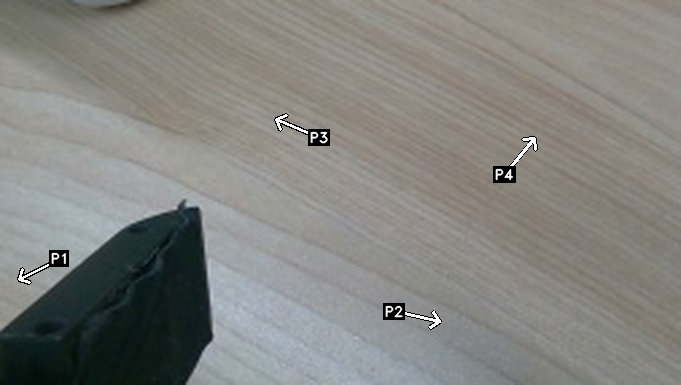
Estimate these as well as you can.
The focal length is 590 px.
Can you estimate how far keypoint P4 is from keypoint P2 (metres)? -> 0.064
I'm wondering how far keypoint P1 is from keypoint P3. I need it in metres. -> 0.077
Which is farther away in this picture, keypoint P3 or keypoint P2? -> keypoint P3
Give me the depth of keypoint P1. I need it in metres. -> 0.152
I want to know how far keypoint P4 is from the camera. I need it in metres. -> 0.171
